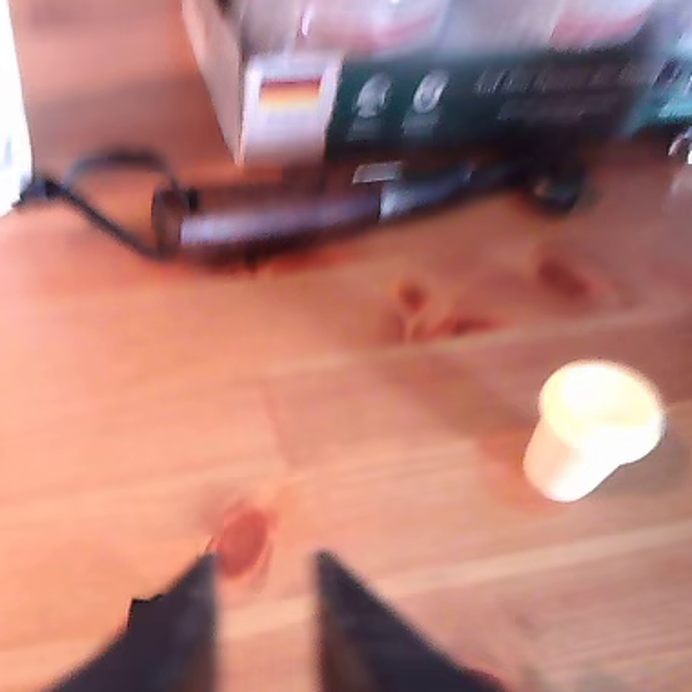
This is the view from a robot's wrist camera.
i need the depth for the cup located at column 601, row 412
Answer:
Approximately 268mm.
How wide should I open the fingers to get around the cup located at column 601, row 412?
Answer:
Approximately 49mm.
